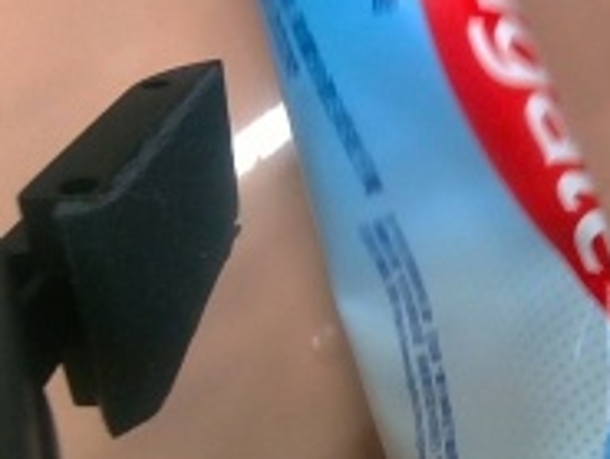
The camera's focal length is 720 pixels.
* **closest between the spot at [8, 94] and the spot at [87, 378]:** The spot at [87, 378].
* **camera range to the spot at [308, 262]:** 151 mm.
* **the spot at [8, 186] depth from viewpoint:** 157 mm.
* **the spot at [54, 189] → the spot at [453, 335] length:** 56 mm.
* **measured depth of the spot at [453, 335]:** 103 mm.
